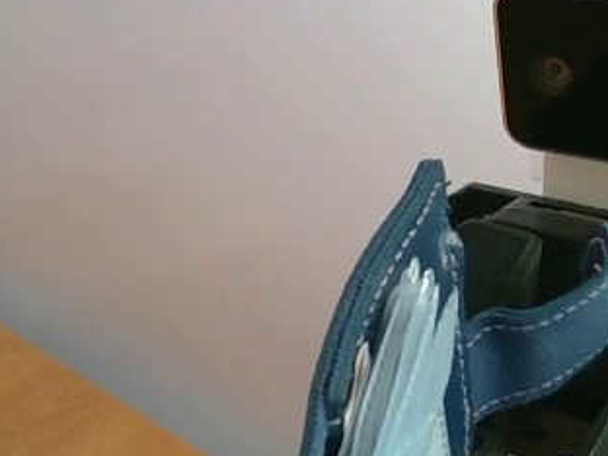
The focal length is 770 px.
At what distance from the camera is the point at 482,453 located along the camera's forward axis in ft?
0.564

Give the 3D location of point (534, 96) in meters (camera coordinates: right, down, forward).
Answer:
(0.051, -0.029, 0.170)

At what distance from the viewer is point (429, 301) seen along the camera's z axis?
100mm

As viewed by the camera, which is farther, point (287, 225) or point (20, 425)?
point (287, 225)

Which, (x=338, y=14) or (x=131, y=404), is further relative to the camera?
(x=131, y=404)

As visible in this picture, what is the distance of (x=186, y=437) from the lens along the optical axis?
80.6cm

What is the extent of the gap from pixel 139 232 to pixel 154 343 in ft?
0.385

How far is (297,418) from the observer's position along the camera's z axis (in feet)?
2.551

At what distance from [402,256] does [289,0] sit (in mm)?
669

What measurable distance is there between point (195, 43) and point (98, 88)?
4.37 inches

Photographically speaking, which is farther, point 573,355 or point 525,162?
point 525,162

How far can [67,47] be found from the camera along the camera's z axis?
78.7cm

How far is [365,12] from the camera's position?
0.720m

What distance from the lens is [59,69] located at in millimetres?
792

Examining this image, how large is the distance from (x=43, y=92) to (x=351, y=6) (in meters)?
0.322

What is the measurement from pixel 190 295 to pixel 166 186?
0.113 meters

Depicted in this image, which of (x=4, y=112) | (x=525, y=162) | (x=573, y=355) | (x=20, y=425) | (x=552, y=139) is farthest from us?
(x=4, y=112)

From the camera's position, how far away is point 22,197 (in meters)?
0.817

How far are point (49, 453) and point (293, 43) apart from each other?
430mm

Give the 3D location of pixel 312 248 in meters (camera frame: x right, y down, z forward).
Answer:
(0.009, 0.022, 0.757)

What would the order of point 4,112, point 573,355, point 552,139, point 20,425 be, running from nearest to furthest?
point 573,355, point 552,139, point 20,425, point 4,112

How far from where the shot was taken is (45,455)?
0.638 metres

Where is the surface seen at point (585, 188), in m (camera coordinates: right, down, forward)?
(0.073, -0.010, 0.198)
